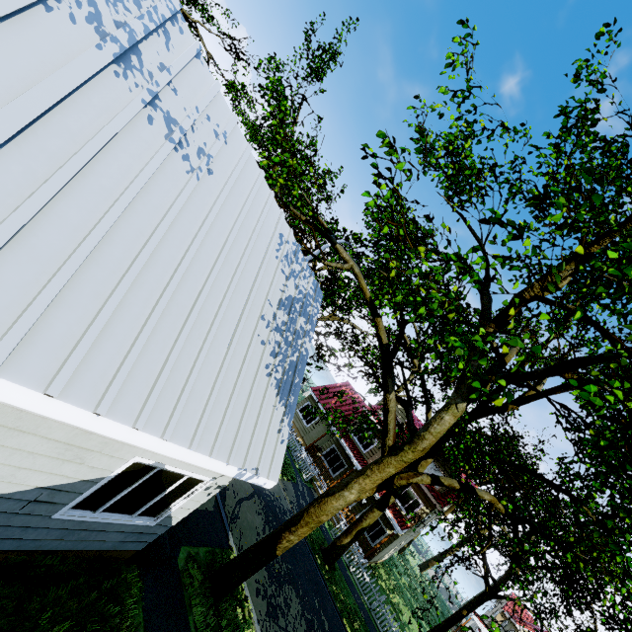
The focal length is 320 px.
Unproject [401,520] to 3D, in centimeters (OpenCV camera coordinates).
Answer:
(553, 1326, 2045)

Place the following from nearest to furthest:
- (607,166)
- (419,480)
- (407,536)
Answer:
(419,480) → (607,166) → (407,536)

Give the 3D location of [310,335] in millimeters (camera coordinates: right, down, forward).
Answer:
(-138, 491, 8055)

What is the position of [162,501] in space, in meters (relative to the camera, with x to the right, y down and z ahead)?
(-2.76, 3.33, 5.68)

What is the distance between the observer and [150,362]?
12.2 ft

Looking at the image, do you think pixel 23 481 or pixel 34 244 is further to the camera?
pixel 23 481

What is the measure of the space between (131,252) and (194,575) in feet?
26.6

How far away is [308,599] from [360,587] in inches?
305

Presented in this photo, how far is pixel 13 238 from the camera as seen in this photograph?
2.55 meters

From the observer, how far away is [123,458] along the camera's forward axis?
4.42m

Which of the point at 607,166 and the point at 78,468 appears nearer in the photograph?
the point at 78,468

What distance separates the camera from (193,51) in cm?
435

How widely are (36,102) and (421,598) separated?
140ft

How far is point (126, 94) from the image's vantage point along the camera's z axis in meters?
3.49

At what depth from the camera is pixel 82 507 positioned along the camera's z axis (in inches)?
185

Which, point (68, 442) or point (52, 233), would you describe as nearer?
point (52, 233)

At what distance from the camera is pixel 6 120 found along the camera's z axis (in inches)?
97.8

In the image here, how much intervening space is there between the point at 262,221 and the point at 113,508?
5420 mm

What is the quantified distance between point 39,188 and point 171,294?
5.24 feet

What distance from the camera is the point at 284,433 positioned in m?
6.71

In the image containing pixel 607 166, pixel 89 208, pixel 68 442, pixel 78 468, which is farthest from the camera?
pixel 607 166

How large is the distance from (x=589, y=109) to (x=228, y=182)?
785 centimetres

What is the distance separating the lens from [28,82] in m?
2.66
